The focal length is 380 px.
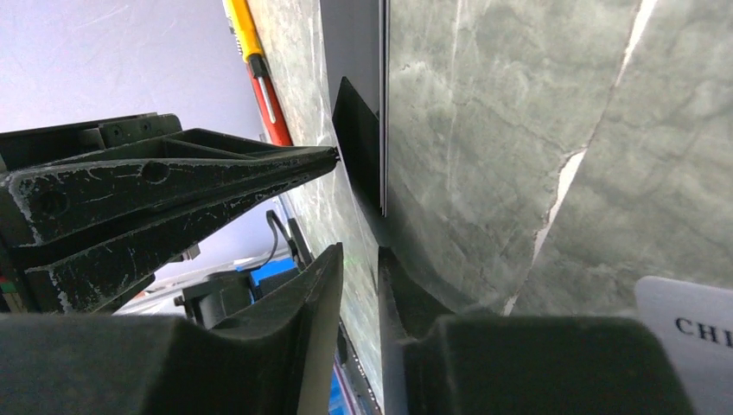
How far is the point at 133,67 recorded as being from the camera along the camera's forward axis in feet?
1.617

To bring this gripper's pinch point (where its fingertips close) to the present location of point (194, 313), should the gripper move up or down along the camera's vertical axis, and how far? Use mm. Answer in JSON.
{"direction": "down", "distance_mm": 99}

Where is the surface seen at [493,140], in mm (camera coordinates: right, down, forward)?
(24, -13, 75)

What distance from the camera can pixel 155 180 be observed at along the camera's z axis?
0.140m

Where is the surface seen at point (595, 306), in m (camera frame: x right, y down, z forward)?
(0.038, 0.017, 0.063)

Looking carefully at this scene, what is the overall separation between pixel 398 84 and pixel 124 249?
112 millimetres

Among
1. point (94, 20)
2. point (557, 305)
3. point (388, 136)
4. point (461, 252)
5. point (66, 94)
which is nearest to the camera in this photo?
point (557, 305)

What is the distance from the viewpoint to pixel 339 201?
0.227 meters

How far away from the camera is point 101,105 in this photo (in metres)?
0.506

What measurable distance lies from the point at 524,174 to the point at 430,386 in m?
0.049

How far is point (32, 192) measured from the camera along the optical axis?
0.110 metres

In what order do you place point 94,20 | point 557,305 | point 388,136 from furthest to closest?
1. point 94,20
2. point 388,136
3. point 557,305

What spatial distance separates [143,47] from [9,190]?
0.470 m

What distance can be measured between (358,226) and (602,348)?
17.3 centimetres

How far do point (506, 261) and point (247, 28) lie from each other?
33.4 cm

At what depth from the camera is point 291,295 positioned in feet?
0.303

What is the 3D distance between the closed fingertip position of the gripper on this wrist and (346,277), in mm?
143

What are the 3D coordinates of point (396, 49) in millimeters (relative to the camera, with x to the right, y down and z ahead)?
(6, -42, 102)

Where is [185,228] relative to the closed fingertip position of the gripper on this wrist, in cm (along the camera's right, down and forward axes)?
(-7.0, -0.9, 0.0)

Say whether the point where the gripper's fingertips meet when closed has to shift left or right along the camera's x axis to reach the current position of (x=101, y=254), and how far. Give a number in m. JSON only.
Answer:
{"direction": "left", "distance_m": 0.087}

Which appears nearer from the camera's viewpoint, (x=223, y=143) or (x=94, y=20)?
(x=223, y=143)

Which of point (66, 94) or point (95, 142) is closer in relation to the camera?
point (95, 142)

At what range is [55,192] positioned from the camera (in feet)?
0.377

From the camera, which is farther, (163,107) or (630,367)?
(163,107)

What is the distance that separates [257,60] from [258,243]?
50.7 centimetres

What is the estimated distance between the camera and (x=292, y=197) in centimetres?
46.9

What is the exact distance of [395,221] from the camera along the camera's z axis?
0.468 feet
